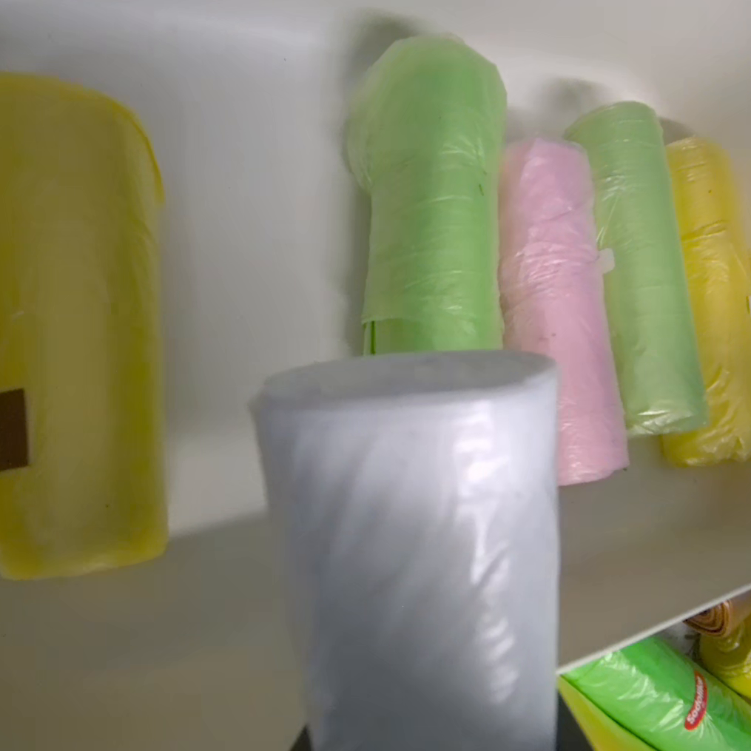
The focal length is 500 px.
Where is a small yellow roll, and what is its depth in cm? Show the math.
Position in the image: (64, 329)
Edge pixels: (64, 82), (85, 573)
Size in pixels = √((85 − 64)² + (573 − 82)²) = 491 px
Actual size ≈ 12.9 cm
Depth = focal length × actual size ÷ size in pixels = 500 × 12.9 ÷ 491 = 13.1 cm
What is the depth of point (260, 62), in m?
0.201
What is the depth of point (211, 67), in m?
0.194
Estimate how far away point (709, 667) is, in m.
0.266
